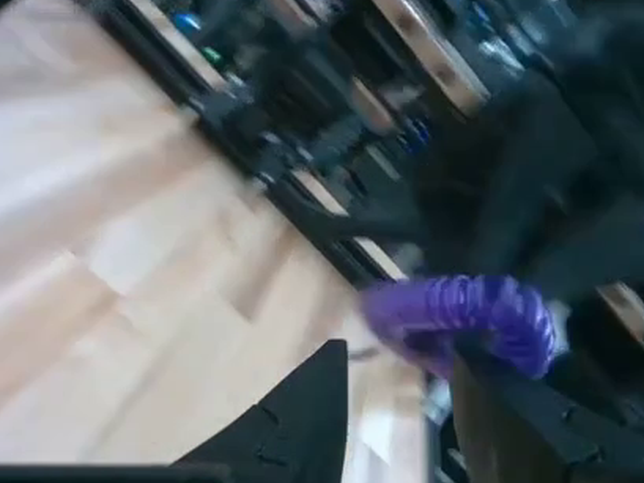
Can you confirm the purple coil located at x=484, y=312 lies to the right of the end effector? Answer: Yes.
